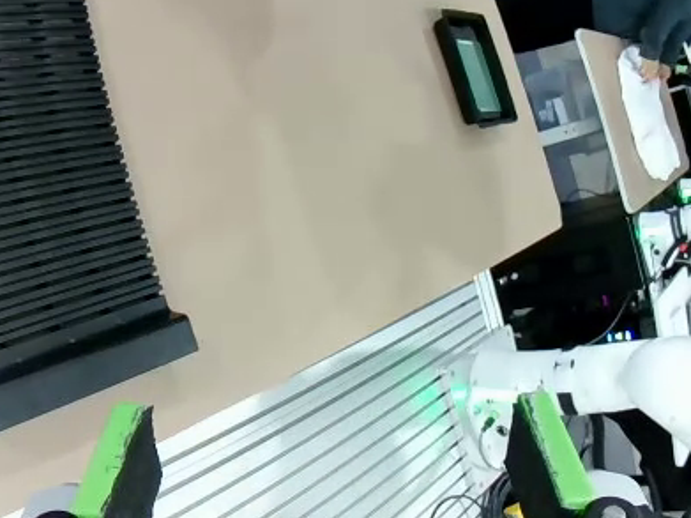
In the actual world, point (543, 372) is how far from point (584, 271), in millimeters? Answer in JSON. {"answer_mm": 1307}
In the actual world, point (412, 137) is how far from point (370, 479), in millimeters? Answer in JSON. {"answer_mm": 481}
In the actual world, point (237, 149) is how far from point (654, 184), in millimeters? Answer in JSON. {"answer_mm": 2026}
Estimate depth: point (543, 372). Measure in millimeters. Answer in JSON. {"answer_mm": 1008}
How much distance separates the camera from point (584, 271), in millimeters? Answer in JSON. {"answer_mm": 2194}
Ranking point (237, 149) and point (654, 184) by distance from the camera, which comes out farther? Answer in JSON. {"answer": "point (654, 184)"}
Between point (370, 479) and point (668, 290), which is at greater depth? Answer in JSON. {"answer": "point (668, 290)"}
